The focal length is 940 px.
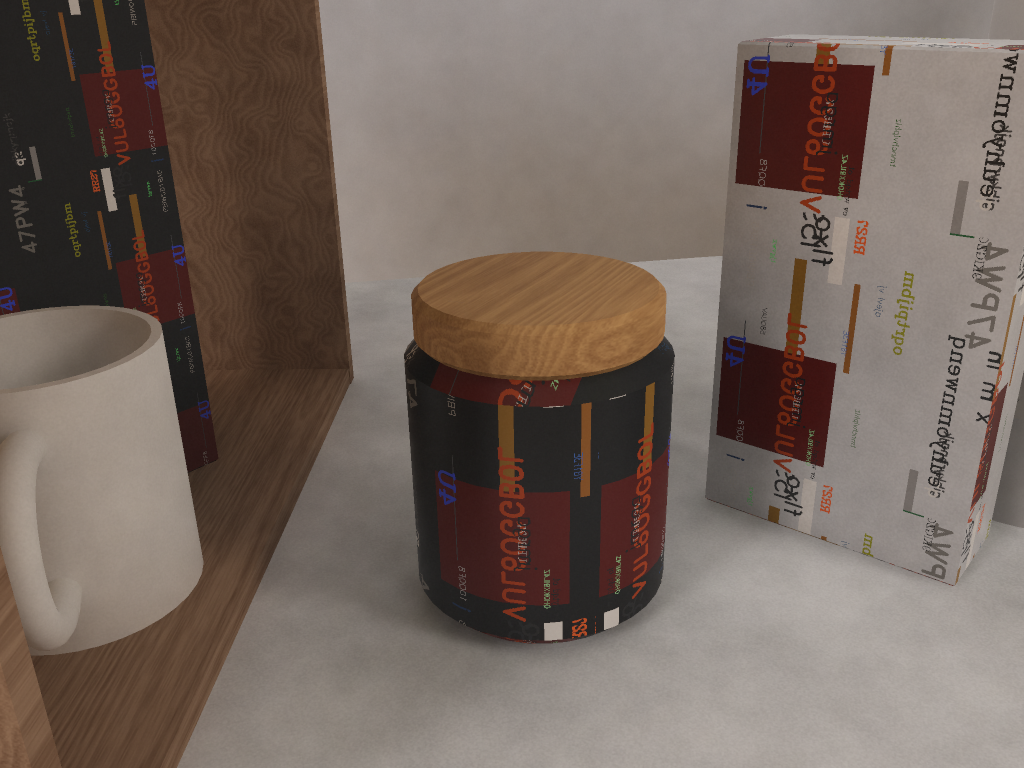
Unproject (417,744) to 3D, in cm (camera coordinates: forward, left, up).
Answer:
(24.1, 2.4, -9.2)

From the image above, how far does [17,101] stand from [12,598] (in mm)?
179

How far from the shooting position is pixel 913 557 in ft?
0.993

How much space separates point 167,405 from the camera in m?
0.271

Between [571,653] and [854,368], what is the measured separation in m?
0.124

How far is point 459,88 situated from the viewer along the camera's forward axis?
784 mm

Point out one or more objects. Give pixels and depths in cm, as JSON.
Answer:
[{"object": "jar", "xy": [540, 441], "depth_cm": 24.3}]

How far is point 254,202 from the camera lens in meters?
0.420

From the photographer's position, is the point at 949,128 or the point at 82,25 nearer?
the point at 949,128

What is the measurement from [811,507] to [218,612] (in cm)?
19.5

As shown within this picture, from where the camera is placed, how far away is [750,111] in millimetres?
290

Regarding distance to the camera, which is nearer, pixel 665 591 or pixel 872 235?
pixel 872 235

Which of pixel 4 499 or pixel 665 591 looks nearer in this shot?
pixel 4 499

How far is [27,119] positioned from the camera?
11.13 inches

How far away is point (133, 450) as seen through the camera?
0.257 m

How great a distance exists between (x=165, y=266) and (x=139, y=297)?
1.4cm

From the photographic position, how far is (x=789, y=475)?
32.3 cm

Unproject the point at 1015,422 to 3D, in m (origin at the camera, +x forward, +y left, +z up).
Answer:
(0.317, -0.169, -0.013)
